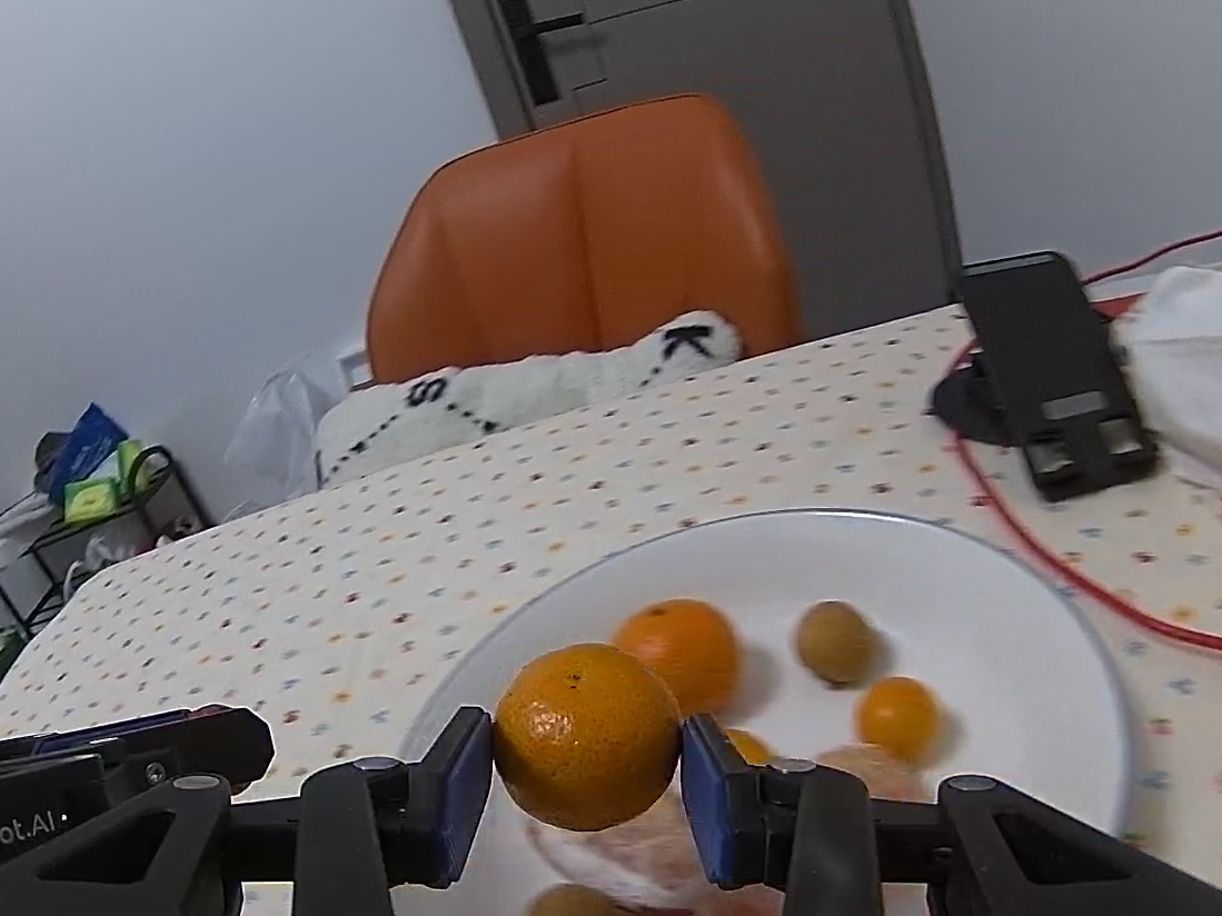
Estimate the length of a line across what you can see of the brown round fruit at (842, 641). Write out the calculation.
True span: about 2.4 cm
Edges: (811, 673), (866, 618)
Apparent span = sqrt((866 - 811)^2 + (673 - 618)^2) = 78 px
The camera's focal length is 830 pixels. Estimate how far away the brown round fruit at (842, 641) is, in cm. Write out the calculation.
Distance from the camera = focal length * true span / apparent span = 830 * 2.4 / 78 = 25.5 cm
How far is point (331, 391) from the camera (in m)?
1.713
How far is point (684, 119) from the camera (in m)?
0.695
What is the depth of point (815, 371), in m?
0.466
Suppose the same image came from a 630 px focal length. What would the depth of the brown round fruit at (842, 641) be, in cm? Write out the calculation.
Distance from the camera = focal length * true span / apparent span = 630 * 2.4 / 78 = 19.4 cm
